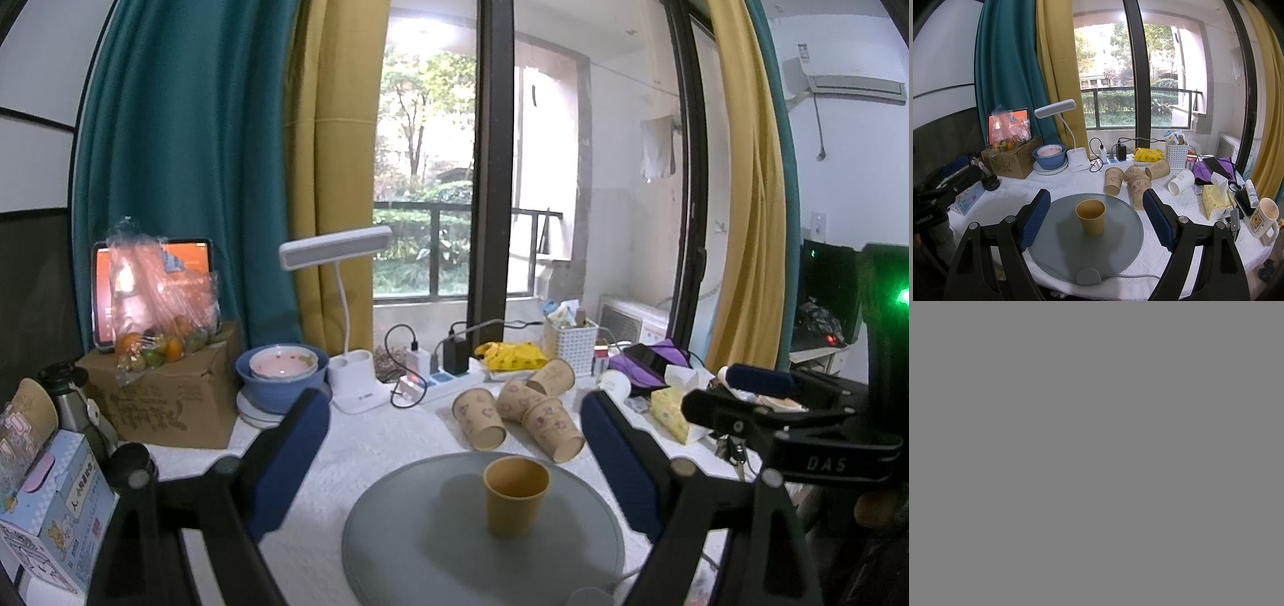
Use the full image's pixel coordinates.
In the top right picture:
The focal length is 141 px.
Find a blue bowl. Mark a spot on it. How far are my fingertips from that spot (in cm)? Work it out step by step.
Where the fingertips would meet: at (1096, 191), depth ≈ 12.9 cm
Blue bowl: at (1050, 160), depth ≈ 57.7 cm
Forward = object depth - fingertip depth = 57.7 - 12.9 = 44.8 cm
Right of the fingertips ≈ -19.7 cm
Down from the fingertips ≈ -0.5 cm
Total distance = sqrt(forward^2 + right^2 + down^2) = sqrt(44.8^2 + (-19.7)^2 + (-0.5)^2) = 48.9 cm
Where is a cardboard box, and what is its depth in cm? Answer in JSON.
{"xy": [1013, 160], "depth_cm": 51.8}
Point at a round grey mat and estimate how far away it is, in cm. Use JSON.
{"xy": [1061, 250], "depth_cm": 25.6}
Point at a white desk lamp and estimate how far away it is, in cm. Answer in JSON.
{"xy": [1079, 162], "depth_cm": 62.7}
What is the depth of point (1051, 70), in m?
0.52
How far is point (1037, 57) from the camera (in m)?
0.45
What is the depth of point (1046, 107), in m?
0.44
